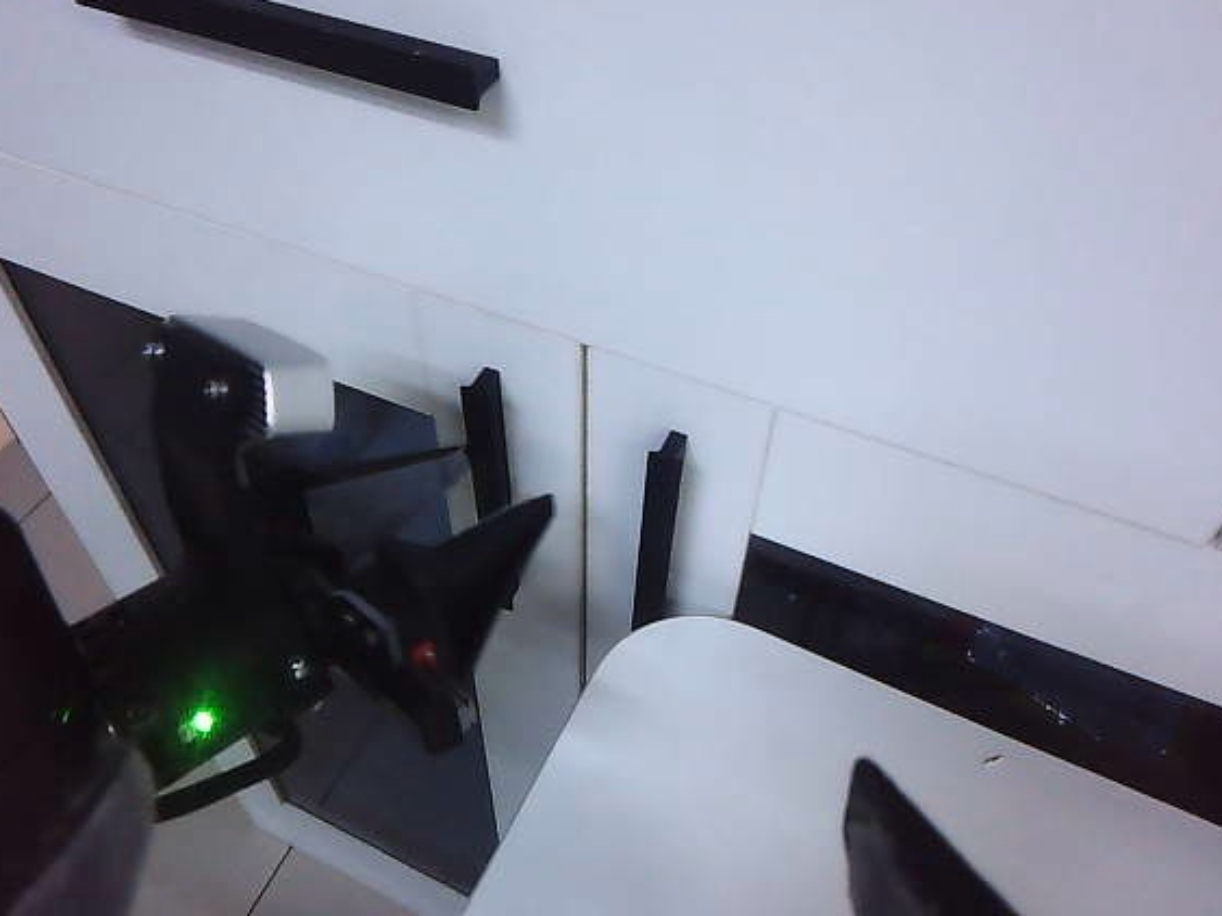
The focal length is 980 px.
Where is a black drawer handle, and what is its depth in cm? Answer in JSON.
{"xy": [380, 57], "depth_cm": 27.6}
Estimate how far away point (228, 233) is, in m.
0.38
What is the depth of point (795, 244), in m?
0.27
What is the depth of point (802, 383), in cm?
30.4
